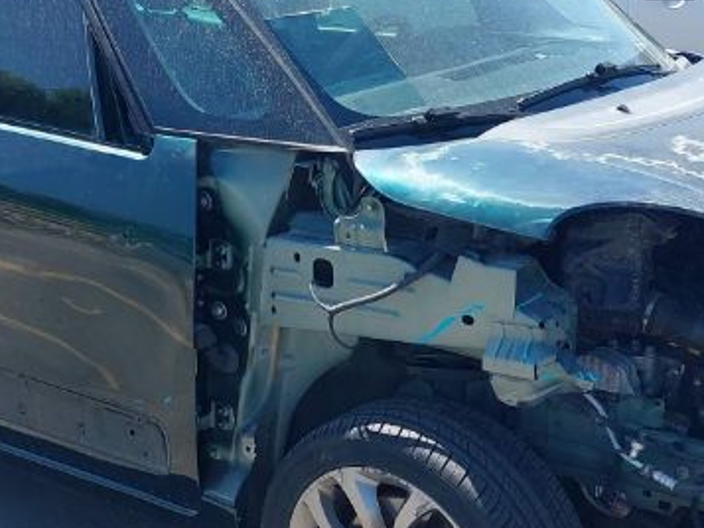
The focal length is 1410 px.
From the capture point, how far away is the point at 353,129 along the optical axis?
10.9ft

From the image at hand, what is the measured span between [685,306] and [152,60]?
4.69ft

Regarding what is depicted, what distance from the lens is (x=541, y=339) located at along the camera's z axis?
3.02 m

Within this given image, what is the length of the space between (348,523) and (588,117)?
1173mm

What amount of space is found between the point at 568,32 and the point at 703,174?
117 centimetres

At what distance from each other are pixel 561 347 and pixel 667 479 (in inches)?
14.3

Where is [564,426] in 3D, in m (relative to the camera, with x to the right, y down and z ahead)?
(0.49, 0.37, 3.23)

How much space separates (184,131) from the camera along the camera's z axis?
342 cm

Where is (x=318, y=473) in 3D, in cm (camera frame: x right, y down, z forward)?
(-8, 49, 328)

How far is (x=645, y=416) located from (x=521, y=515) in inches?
14.3

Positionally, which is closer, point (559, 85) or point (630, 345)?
point (630, 345)

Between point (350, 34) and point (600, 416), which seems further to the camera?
point (350, 34)

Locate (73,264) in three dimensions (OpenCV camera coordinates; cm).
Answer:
(-71, 0, 357)

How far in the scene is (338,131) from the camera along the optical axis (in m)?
3.30

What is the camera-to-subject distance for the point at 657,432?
10.2 feet

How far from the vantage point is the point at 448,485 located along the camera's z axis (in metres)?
3.07

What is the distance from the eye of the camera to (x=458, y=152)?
325cm

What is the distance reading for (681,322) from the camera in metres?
3.05

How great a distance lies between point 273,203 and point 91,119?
58 cm

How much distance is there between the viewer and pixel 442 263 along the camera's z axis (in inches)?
124
